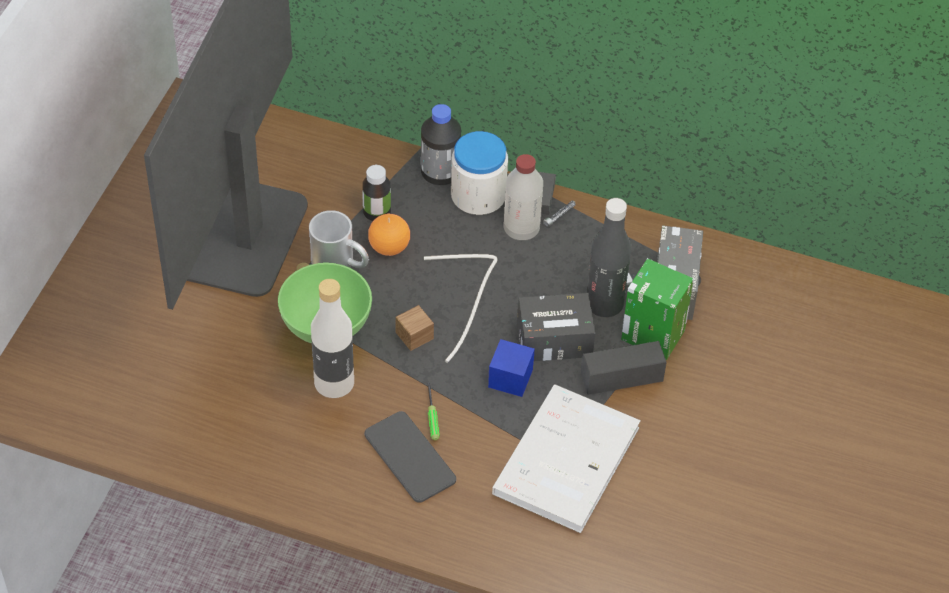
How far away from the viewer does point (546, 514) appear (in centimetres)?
293.5

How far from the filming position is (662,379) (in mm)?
3088

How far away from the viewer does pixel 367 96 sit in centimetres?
374.2

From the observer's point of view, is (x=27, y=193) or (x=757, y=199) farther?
(x=757, y=199)

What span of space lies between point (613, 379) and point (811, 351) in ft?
1.061

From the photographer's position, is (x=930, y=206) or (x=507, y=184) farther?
(x=930, y=206)

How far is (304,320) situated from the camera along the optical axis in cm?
314.3

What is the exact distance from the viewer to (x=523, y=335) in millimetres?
3070

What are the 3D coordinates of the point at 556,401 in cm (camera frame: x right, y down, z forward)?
(12.3, 15.7, 304.3)

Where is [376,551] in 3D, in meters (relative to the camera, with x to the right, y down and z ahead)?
(-0.140, 0.364, 2.898)

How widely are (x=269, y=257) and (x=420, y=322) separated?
28.6cm

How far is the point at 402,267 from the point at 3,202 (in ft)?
2.089

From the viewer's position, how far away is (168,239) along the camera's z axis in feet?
9.445

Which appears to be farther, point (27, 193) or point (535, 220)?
point (535, 220)

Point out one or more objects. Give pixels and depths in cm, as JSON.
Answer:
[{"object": "block", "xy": [511, 368], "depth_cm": 303.6}, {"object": "box", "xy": [556, 325], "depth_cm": 307.6}]

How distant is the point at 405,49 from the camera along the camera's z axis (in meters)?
3.610

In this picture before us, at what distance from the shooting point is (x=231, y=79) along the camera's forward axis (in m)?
2.999

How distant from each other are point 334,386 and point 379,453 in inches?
4.98
